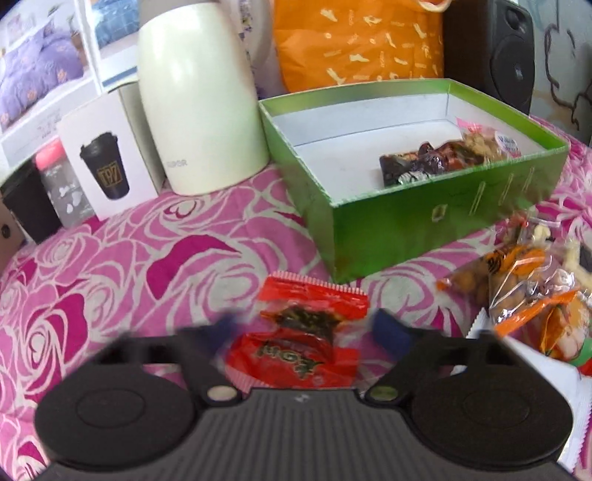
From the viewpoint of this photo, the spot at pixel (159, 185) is 0.303 meters away.
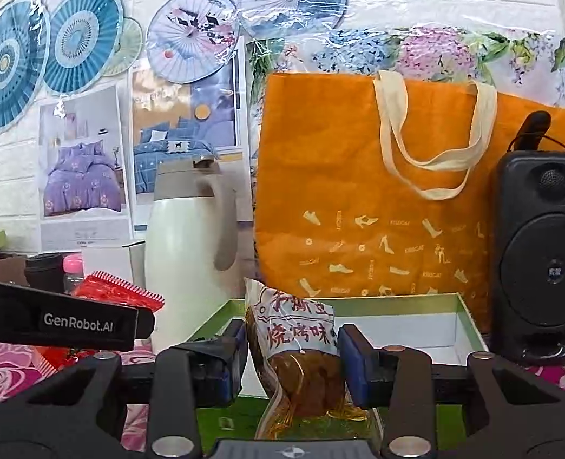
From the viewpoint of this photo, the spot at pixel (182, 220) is 0.486 meters away.
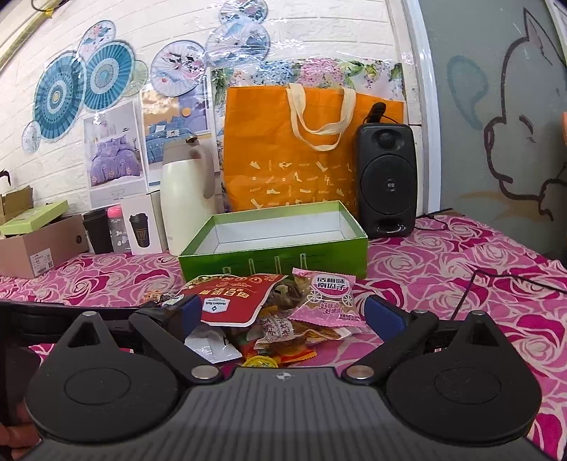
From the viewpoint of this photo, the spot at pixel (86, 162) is 0.585 meters away.
